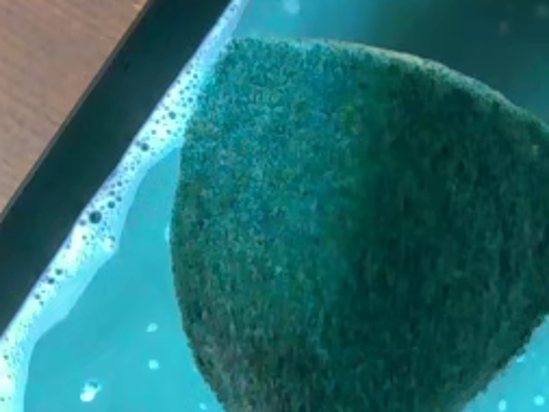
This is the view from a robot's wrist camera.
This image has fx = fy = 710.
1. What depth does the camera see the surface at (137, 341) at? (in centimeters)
20.0 centimeters
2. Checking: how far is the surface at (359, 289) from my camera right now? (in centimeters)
8.2 centimeters
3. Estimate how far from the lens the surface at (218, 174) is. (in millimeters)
95 millimeters
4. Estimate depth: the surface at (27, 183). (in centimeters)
16.9 centimeters
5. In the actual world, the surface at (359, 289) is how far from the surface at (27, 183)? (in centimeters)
11.1 centimeters
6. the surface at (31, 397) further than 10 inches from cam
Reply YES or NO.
NO
